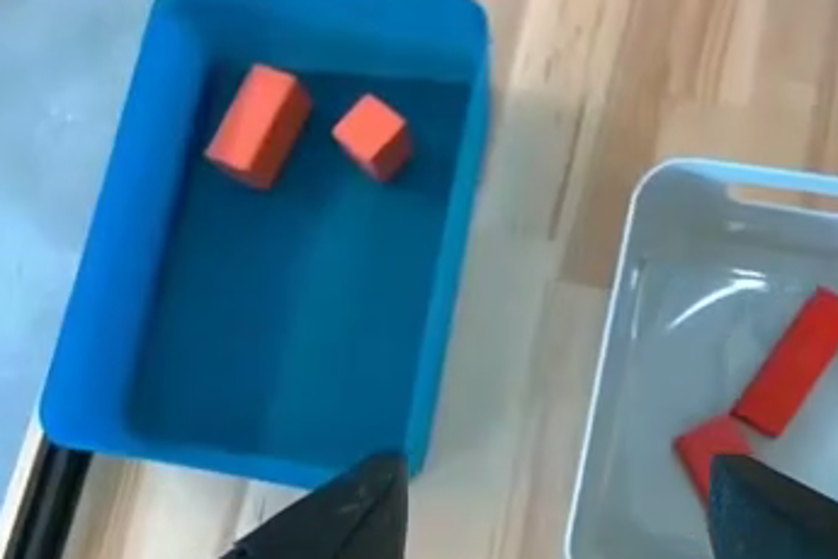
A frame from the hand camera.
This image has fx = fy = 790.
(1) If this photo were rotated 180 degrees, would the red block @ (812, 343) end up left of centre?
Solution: Yes.
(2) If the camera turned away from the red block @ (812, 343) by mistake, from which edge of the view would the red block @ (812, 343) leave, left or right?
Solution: Right.
